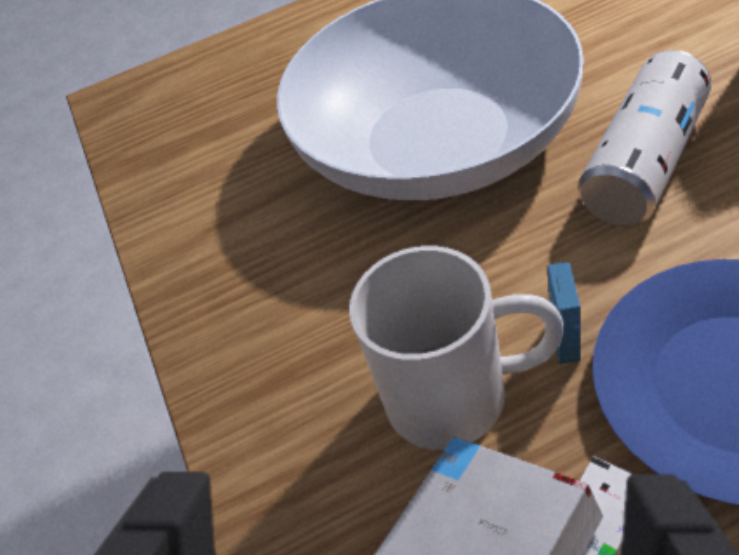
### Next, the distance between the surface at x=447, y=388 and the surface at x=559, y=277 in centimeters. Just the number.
9.9

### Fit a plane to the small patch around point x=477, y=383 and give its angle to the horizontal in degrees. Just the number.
90

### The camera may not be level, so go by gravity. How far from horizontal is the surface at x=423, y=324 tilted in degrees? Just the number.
90

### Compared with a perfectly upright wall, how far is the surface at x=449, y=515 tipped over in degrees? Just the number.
73

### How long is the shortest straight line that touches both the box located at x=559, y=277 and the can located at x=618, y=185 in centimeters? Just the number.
8.1

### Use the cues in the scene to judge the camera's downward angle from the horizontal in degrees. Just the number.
48

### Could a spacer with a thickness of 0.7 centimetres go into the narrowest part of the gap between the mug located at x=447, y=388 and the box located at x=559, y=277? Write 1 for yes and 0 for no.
0

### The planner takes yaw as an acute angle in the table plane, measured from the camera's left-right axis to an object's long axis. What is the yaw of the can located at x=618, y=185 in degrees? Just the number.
59

